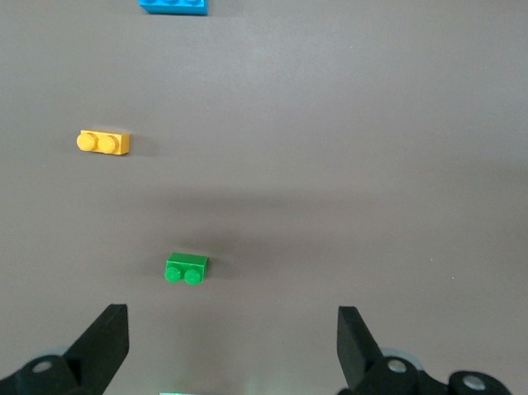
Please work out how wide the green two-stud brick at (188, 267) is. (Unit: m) 0.045 m.
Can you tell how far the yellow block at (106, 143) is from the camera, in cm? 53.1 cm.
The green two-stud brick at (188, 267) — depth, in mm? 579 mm.
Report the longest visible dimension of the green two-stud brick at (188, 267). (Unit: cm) 6.5 cm.
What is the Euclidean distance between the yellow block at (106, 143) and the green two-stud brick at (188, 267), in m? 0.234 m.
